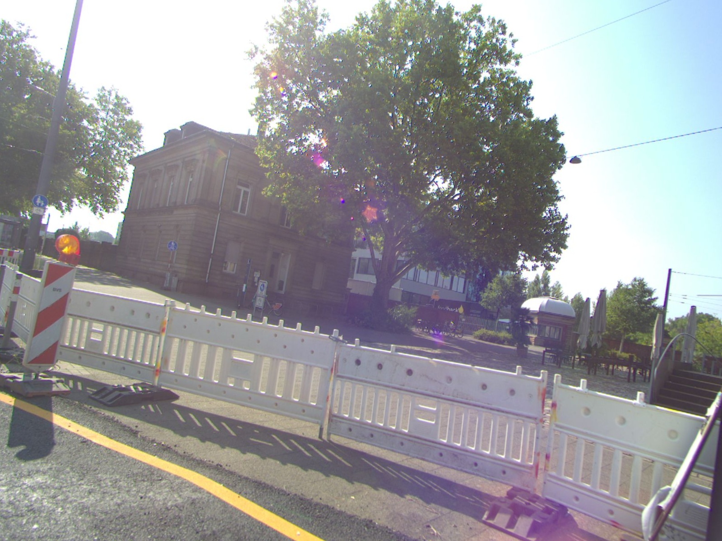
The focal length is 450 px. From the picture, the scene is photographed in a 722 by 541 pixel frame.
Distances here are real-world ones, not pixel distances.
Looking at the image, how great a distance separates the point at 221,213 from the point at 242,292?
520cm

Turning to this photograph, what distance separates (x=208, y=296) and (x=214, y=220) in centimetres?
466

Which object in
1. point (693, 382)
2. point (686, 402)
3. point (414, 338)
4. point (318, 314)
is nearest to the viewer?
point (686, 402)

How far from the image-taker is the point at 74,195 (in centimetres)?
4394

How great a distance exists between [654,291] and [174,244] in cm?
4120

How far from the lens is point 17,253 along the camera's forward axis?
2270 centimetres

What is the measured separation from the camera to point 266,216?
31.5m

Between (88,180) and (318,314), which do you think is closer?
(318,314)

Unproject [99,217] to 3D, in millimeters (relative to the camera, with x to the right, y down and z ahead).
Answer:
(-26623, -5227, 47298)

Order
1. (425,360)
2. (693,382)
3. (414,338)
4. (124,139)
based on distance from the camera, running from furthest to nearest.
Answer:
(124,139) > (414,338) > (425,360) > (693,382)

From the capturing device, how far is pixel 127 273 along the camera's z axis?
36885mm

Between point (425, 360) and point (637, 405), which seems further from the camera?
point (425, 360)

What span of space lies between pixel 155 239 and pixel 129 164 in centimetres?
1529

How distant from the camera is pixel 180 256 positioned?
95.6 feet

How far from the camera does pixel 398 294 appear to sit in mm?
42065

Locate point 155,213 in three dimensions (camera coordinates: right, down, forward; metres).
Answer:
(-15.27, -4.07, 34.23)

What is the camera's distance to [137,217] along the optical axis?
37.4 meters

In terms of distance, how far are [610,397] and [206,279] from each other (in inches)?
961

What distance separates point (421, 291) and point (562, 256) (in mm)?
38890

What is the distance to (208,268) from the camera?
94.9ft

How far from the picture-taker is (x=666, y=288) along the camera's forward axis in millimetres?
41084

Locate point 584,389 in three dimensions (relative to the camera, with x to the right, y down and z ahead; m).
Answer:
(6.14, 3.16, 11.85)

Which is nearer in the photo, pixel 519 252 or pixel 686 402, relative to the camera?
pixel 686 402
